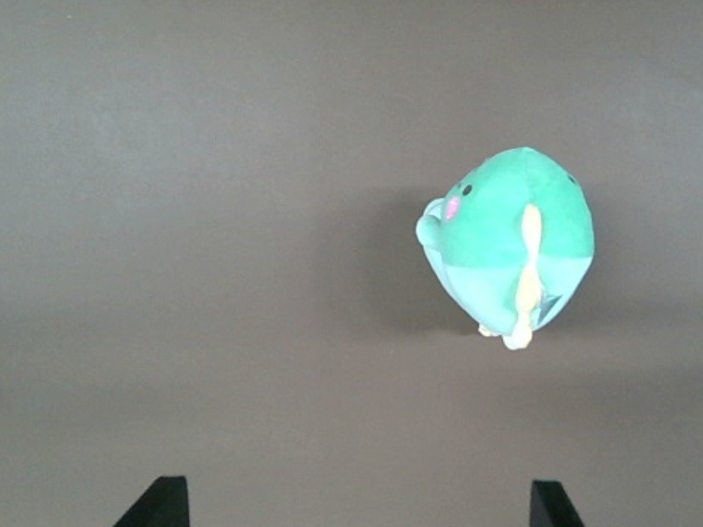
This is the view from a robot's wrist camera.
[request] Which has more distance from the camera: point (496, 207) or point (98, 252)?
[reply] point (98, 252)
[request] what is distance of point (564, 392) to the camera
No need to be exact.
[reply] approximately 54 cm
[request] Give the depth of point (47, 152) relative to the camera. No need to be exact.
[reply] approximately 57 cm
[request] Camera-to-point (311, 517) range? No need to be exact.
[reply] approximately 58 cm
[request] At what distance from the camera does point (350, 119) appear? No need to be exact.
[reply] approximately 53 cm
[request] What's the length of the vector from point (311, 517) to point (564, 392)? No need to be exact.
[reply] approximately 28 cm
[request] how far away is point (44, 310) from the camera in this shot
No need to be exact.
[reply] approximately 58 cm
